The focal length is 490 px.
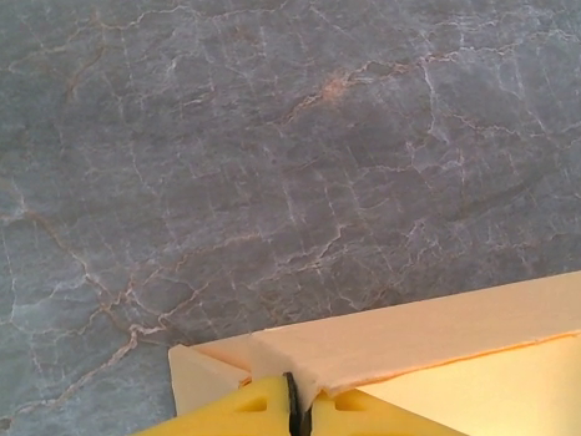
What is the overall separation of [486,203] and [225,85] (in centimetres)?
16.1

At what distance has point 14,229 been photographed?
0.193 metres

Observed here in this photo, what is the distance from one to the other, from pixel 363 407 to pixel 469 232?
0.215m

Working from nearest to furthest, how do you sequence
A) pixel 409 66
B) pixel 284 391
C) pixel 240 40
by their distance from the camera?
pixel 284 391 < pixel 240 40 < pixel 409 66

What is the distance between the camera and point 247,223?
0.227 metres

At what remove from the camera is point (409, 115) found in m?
0.269

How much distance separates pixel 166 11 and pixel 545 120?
23.5 cm

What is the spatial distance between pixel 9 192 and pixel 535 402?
0.200m

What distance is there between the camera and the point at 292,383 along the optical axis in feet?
0.285

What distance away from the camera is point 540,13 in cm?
32.0

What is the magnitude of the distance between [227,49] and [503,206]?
6.99 inches

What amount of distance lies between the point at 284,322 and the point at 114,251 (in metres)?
0.082

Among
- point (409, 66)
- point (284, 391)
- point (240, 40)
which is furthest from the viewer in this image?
point (409, 66)

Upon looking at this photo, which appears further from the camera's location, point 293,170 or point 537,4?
point 537,4

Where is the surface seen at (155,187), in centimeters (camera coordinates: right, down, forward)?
(-5.9, -1.3, 21.5)

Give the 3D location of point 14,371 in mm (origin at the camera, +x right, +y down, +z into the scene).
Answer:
(-105, 59, 186)

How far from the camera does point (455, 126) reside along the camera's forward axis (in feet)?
0.918

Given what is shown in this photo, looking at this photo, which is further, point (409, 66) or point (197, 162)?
point (409, 66)

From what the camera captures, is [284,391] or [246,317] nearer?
[284,391]

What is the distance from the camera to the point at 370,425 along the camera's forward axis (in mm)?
71

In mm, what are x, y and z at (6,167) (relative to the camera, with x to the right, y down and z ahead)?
(-113, -20, 195)

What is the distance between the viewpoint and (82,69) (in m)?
0.212

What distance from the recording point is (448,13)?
0.291 meters
